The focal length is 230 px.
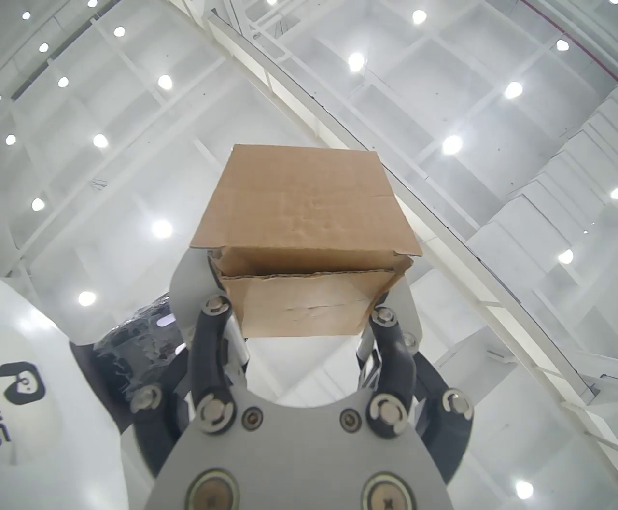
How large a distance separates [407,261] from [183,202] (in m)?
4.145

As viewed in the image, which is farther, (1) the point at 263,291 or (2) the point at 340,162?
(2) the point at 340,162

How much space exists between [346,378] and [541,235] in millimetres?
2778

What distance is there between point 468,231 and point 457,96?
2.222m

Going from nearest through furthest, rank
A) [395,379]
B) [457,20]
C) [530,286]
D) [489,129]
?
1. [395,379]
2. [530,286]
3. [489,129]
4. [457,20]

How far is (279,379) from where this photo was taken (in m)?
3.040

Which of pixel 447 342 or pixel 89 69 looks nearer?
pixel 447 342

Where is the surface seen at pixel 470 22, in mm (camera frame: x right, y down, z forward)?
(2827, -3959, 3406)

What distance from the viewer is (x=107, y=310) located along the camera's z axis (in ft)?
11.561

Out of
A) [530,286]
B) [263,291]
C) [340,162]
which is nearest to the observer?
[263,291]

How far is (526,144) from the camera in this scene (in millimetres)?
2849

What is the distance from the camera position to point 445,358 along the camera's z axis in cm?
325.1

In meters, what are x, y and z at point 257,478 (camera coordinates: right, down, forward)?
(-0.010, 0.047, 0.047)

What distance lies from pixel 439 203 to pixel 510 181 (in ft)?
3.447

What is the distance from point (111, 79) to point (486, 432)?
7.887 meters

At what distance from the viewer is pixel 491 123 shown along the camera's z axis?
9.798ft

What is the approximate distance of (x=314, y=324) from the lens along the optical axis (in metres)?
0.127

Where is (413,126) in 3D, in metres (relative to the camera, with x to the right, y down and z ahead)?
(1.628, -1.912, 3.267)

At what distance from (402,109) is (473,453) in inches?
186.68

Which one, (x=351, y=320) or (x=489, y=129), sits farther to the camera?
(x=489, y=129)

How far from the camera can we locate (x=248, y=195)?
0.323ft

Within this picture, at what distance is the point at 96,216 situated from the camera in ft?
11.802

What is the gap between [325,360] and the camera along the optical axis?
119.52 inches
